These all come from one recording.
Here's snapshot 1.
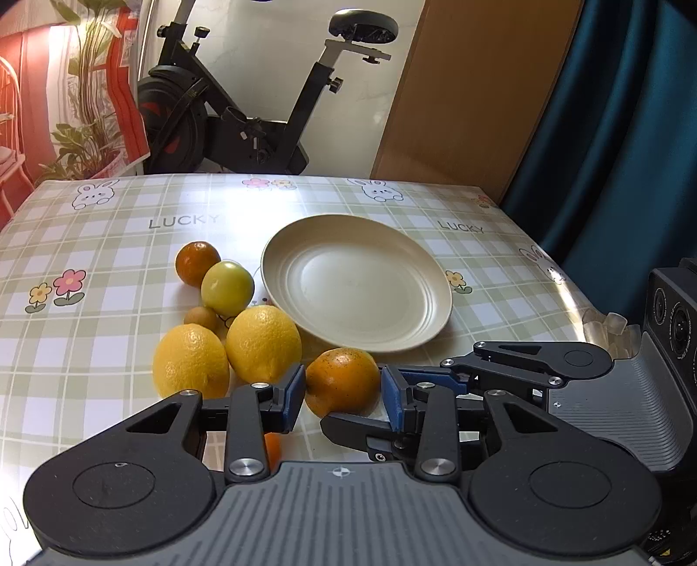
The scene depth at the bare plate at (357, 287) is 12.9 in.
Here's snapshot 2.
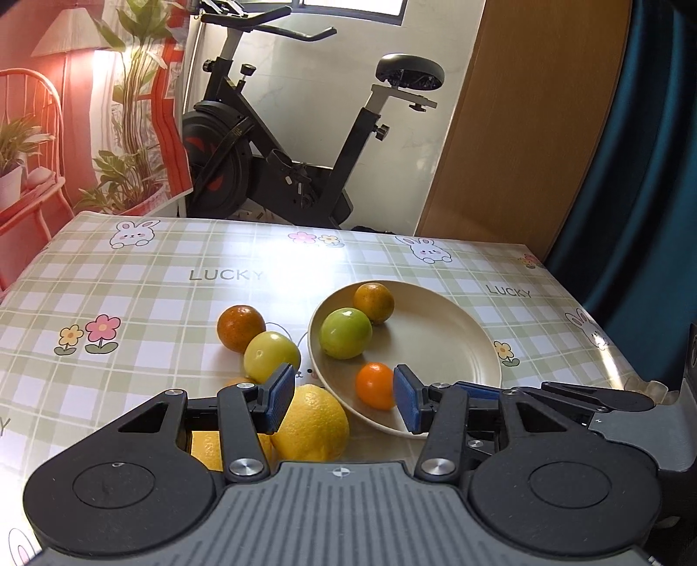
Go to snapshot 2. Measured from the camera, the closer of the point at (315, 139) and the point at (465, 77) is the point at (465, 77).
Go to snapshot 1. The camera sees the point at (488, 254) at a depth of 17.5 in.
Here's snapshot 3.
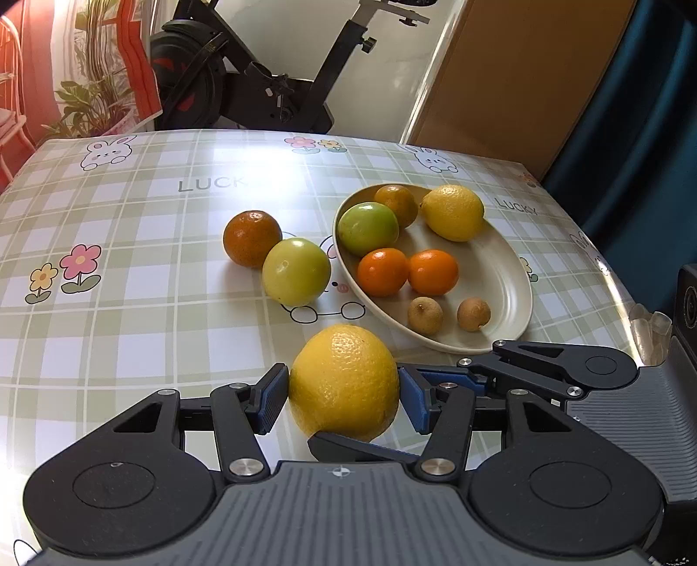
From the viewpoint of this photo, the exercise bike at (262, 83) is 26.9 in away.
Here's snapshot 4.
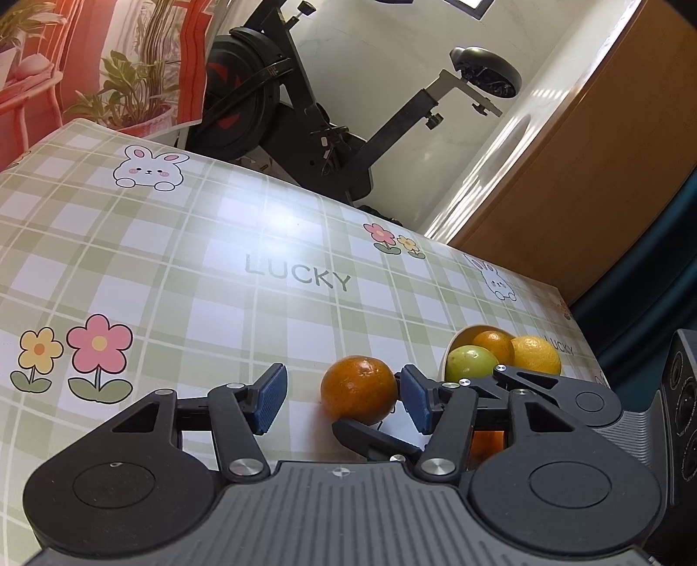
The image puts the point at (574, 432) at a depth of 2.4 in.
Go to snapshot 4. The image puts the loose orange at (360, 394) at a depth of 6.4 in.
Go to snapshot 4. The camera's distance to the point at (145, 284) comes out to 7.0 in.
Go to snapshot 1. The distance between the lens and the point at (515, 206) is 25.3 in.
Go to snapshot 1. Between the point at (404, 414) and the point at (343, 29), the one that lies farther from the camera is the point at (343, 29).
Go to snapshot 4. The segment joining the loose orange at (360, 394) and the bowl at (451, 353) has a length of 3.8 in.
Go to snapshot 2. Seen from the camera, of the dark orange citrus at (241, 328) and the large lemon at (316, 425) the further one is the dark orange citrus.
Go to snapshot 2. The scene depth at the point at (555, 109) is 17.9 in.
